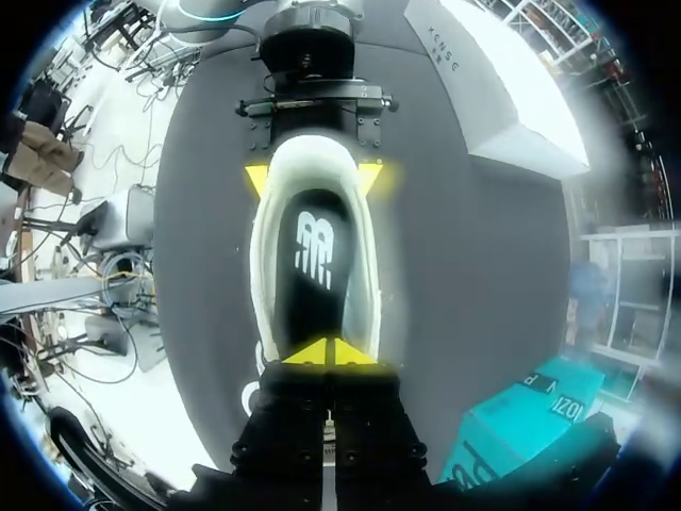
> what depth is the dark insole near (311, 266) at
177 millimeters
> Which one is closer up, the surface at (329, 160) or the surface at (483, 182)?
the surface at (329, 160)
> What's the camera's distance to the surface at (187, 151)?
204 millimeters
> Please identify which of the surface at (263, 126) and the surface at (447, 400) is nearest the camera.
the surface at (263, 126)
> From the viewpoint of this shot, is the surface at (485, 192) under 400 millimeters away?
yep
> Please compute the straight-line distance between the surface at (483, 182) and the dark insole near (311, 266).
250 millimeters
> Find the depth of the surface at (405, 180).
227 millimeters
